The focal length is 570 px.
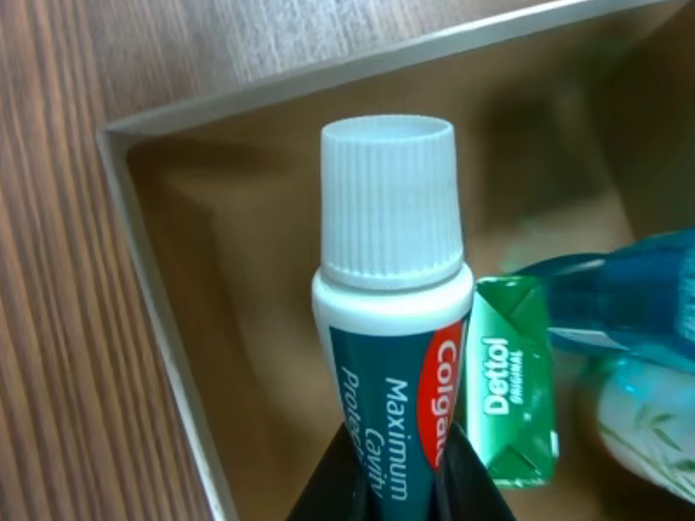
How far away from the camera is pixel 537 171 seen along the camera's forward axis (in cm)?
24.9

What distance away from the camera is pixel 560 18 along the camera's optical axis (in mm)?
150

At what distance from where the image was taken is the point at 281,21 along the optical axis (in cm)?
25.1

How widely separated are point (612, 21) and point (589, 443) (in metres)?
0.169

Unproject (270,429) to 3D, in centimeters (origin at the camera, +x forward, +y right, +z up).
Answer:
(23.7, -3.0, -6.8)

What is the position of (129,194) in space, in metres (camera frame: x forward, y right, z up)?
(0.143, -0.052, 0.016)

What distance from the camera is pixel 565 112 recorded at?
0.814 feet

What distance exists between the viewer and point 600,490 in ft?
0.773

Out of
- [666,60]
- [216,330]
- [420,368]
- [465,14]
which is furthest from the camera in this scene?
[465,14]

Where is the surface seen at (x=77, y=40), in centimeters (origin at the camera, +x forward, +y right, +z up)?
(24.8, -11.3, 9.3)

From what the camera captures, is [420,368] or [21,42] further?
[21,42]

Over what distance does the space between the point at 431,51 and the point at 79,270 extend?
171mm

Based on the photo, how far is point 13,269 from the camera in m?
0.240

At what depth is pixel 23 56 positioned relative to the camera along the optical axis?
0.247 m

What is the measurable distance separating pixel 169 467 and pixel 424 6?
8.91 inches

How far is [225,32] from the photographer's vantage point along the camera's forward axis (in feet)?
0.821

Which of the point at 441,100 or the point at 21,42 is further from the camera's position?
the point at 21,42

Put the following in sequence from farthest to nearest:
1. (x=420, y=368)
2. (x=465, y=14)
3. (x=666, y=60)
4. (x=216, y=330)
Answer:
(x=465, y=14) > (x=216, y=330) > (x=666, y=60) > (x=420, y=368)

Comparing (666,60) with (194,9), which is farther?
(194,9)

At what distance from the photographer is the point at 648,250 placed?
13.1 centimetres

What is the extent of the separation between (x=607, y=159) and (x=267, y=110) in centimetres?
16.6

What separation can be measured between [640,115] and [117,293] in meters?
0.221

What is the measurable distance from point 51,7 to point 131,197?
157 millimetres
